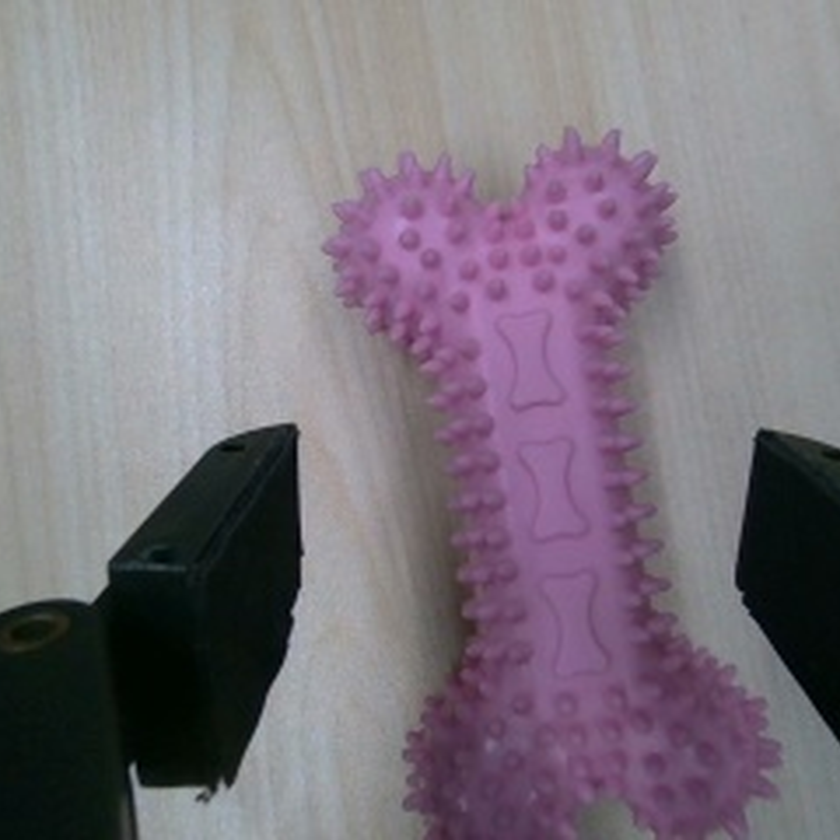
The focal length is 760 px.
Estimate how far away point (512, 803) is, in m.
0.113
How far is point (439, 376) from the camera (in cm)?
12.8
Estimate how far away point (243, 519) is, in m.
0.077
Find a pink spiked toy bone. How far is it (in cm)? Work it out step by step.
Position in the image: (589, 708)
Opposite edges: (509, 203), (595, 795)
Apparent span = √((595 - 509)² + (795 - 203)²) = 598 px
Physical span ≈ 9.4 cm
Distance from the camera = focal length × physical span / apparent span = 760 × 9.4 / 598 = 11.9 cm
